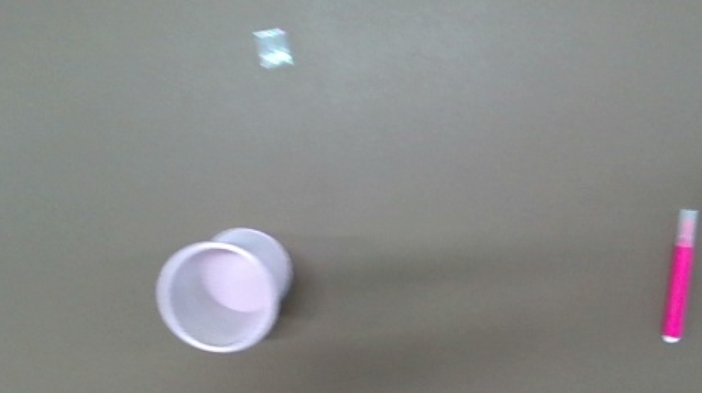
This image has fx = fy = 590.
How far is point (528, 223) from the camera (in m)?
0.559
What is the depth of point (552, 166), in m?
0.547
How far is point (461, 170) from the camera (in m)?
0.545
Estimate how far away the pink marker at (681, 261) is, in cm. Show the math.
True span ~ 13.1 cm
Endpoints: (671, 342), (689, 210)
Span in pixels = sqrt((689 - 671)**2 + (342 - 210)**2) = 133 px
Distance from the camera = focal length * true span / span in pixels = 590 * 13.1 / 133 = 58.1 cm
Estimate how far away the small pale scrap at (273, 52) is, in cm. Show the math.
True span ~ 3.2 cm
Endpoints: (269, 30), (277, 67)
Span in pixels = sqrt((277 - 269)**2 + (67 - 30)**2) = 38 px
Distance from the camera = focal length * true span / span in pixels = 590 * 3.2 / 38 = 49.7 cm
